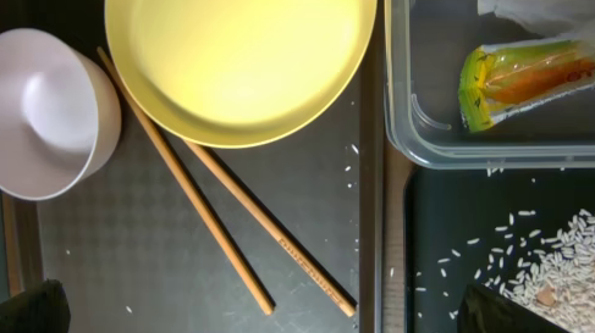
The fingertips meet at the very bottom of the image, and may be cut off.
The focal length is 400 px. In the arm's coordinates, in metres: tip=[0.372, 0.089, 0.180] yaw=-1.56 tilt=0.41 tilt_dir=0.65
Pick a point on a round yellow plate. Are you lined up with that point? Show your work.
Round yellow plate: at (238, 28)
Where the gripper would land: (327, 197)
Offset right in the image ≈ -0.064 m
Offset up in the image ≈ 0.117 m
Image right, in the arm's axes = (cos(yaw), sin(yaw)) = (cos(-1.56), sin(-1.56)) = (0.011, -1.000)
Image up, in the arm's axes = (-sin(yaw), cos(yaw)) = (1.000, 0.011)
Move = offset right × image right + offset up × image up = -0.064 × (0.011, -1.000) + 0.117 × (1.000, 0.011) = (0.116, 0.065) m
Goal = tip + move = (0.372, 0.089) + (0.116, 0.065) = (0.488, 0.154) m
Distance to move = √(0.116² + 0.065²) = 0.133 m
Lined up (within 0.02 m)? 0.133 ≥ 0.02, so no
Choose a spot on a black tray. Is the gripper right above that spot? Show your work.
Black tray: at (143, 261)
Where the gripper would land: (327, 197)
Offset right in the image ≈ -0.147 m
Offset up in the image ≈ -0.061 m
Image right, in the arm's axes = (cos(yaw), sin(yaw)) = (cos(-1.56), sin(-1.56)) = (0.011, -1.000)
Image up, in the arm's axes = (-sin(yaw), cos(yaw)) = (1.000, 0.011)
Move = offset right × image right + offset up × image up = -0.147 × (0.011, -1.000) + (-0.061) × (1.000, 0.011) = (-0.063, 0.146) m
Goal = tip + move = (0.372, 0.089) + (-0.063, 0.146) = (0.309, 0.235) m
Distance to move = √((-0.063)² + 0.146²) = 0.159 m
Lined up (within 0.02 m)? 0.159 ≥ 0.02, so no
